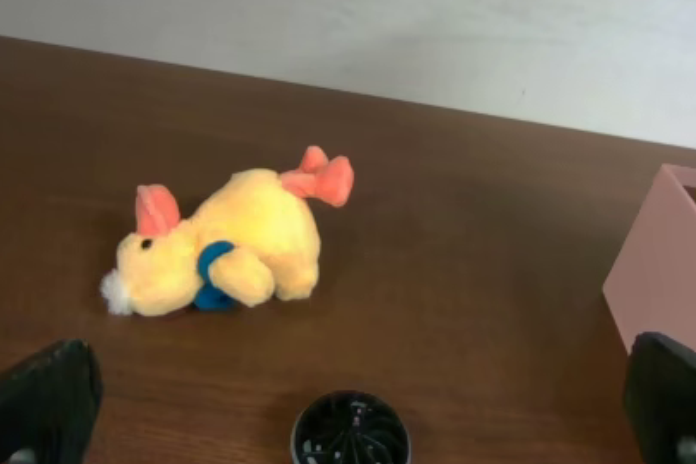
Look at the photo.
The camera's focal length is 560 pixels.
From the camera's view, to sweep the yellow plush toy away from the gripper, do you sweep to the left?
Answer:
yes
Cutting away the image from the bottom up, is the yellow plush toy gone before the black disc?
Answer:
no
If a cloth were dragged sideways across the view toward the left, which would be the final one it met, the black disc or the yellow plush toy?
Answer:
the yellow plush toy
Using top-left origin pixel coordinates, which of the yellow plush toy or the black disc has the maximum vertical coordinate?
Answer:
the black disc
